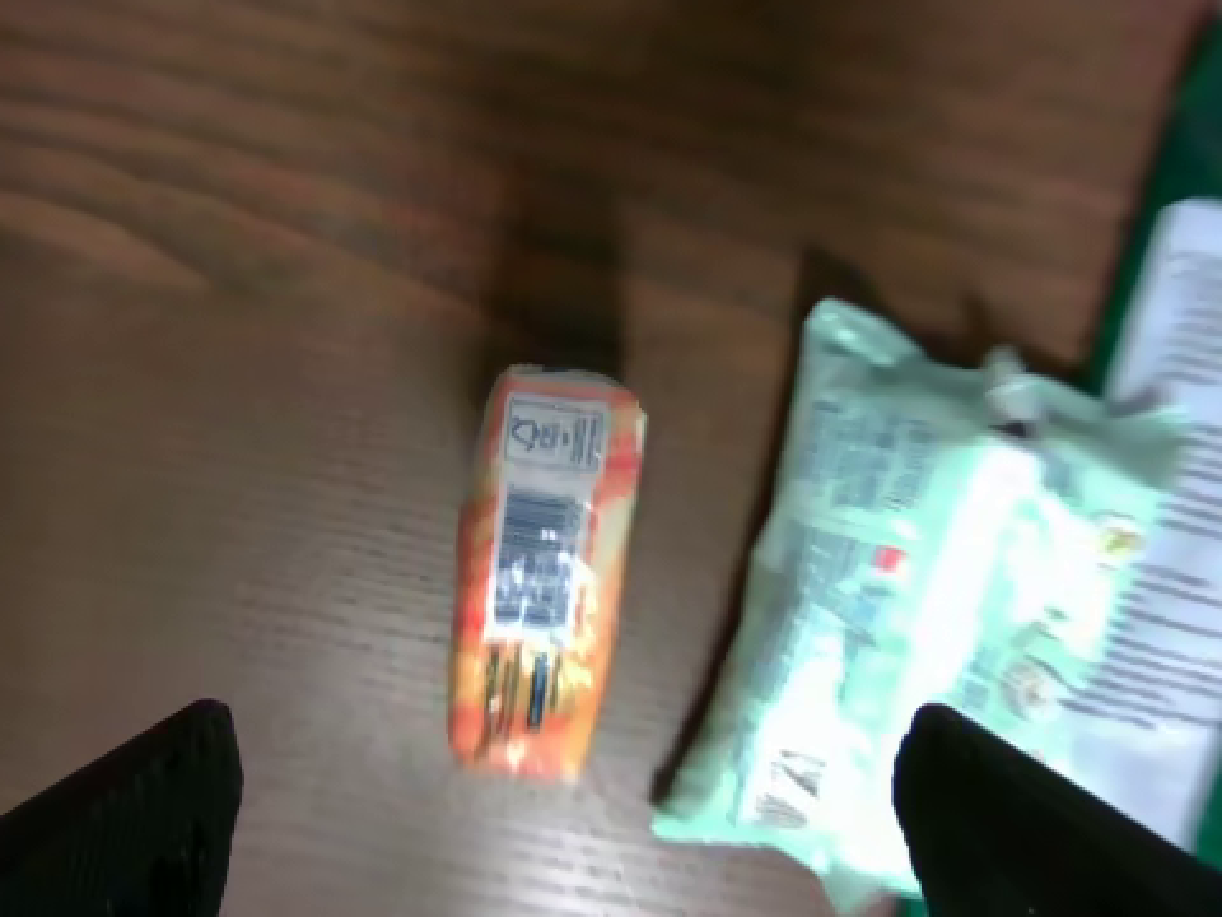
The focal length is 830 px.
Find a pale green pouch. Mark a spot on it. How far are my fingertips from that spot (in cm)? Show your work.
Where the fingertips would meet: pixel (553, 750), depth ~ 9.5 cm
Pale green pouch: pixel (912, 612), depth ~ 17.2 cm
Forward = object depth - fingertip depth = 17.2 - 9.5 = 7.7 cm
Right of the fingertips ~ 7.4 cm
Down from the fingertips ~ -0.2 cm
Total distance = sqrt(forward**2 + right**2 + down**2) = sqrt(7.7**2 + 7.4**2 + (-0.2)**2) = 10.7 cm
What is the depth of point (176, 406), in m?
0.195
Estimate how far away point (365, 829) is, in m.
0.210
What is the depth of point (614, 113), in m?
0.185
